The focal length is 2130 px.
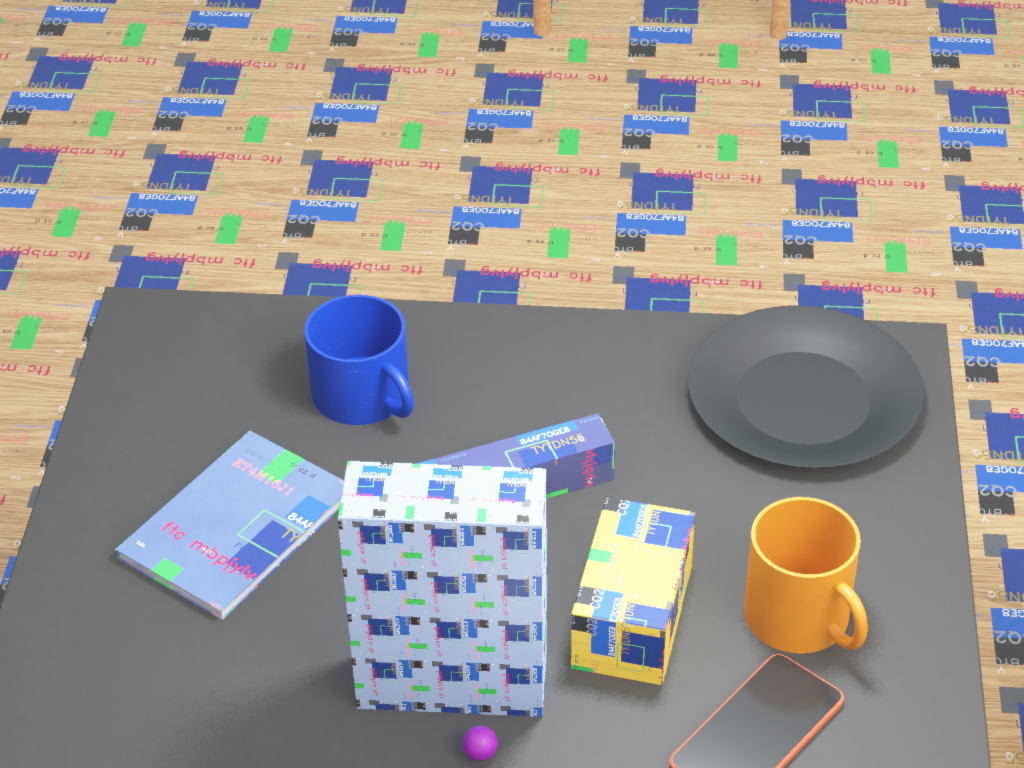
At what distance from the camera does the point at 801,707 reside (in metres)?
1.658

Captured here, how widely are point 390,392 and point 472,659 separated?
346 mm

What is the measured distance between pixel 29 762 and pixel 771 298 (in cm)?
157.2

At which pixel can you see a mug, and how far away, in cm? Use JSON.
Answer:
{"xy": [358, 379], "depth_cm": 186.3}

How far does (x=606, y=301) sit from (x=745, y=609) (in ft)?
4.182

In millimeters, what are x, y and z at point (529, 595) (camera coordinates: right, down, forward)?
(13, 155, 1564)

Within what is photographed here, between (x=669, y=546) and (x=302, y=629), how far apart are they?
0.306 metres

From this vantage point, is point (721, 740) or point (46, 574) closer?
point (721, 740)

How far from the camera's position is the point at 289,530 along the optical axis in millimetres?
1795

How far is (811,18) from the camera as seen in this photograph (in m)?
3.463

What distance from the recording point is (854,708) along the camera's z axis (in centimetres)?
166.7

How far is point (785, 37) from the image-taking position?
342.3cm

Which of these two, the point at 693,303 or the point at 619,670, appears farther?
the point at 693,303

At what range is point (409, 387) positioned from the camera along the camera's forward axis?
72.92 inches

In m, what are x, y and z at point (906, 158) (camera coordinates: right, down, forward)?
(0.591, -0.338, 3.193)

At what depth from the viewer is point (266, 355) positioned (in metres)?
1.969

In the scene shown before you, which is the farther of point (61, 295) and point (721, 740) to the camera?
point (61, 295)

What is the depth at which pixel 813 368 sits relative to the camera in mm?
1941
